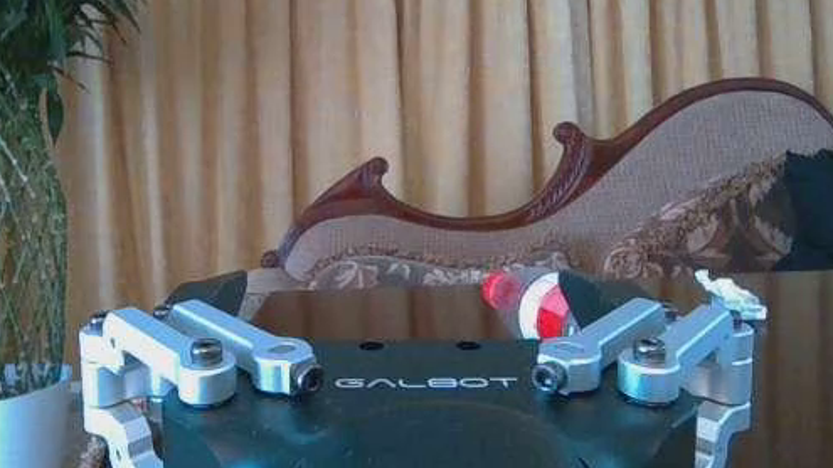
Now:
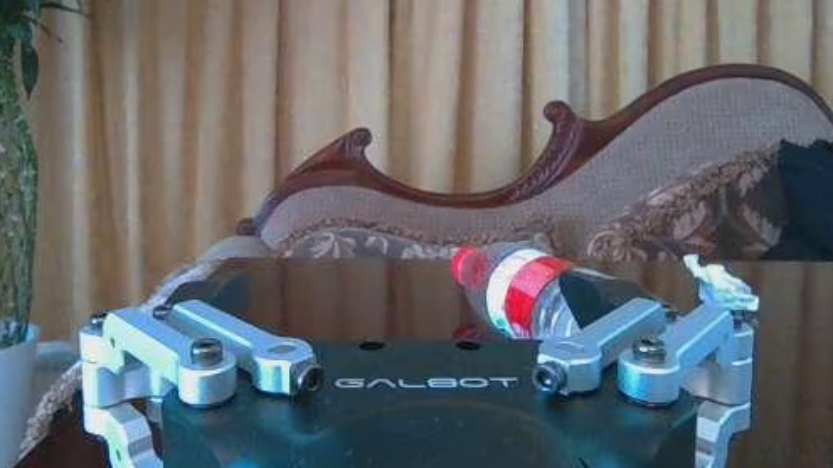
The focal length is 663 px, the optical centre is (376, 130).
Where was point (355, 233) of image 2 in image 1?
[378, 260]
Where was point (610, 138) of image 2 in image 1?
[620, 156]
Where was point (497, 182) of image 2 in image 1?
[511, 204]
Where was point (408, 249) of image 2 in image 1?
[429, 275]
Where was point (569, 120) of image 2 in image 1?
[579, 140]
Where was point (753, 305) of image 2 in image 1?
[761, 314]
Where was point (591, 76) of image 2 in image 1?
[598, 97]
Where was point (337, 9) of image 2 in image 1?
[347, 42]
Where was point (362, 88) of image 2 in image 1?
[375, 118]
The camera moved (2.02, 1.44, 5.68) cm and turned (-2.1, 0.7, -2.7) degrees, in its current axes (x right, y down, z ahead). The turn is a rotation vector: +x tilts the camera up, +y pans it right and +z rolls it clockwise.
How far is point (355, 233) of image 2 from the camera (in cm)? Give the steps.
Same point in image 1: (378, 260)
Lens distortion: small
Corrected for the turn = (378, 260) rotated by (2.1, -0.7, 2.7) degrees = (364, 235)
Parallax in x = 364 − 355 = 9 px, too small to triangulate
Depth ≈ 159.8 cm
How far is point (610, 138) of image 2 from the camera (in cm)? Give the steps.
Same point in image 1: (620, 156)
Lens distortion: small
Corrected for the turn = (620, 156) rotated by (2.1, -0.7, 2.7) degrees = (610, 143)
Parallax in y = 143 − 138 = 5 px, too small to triangulate
Depth ≈ 184.1 cm
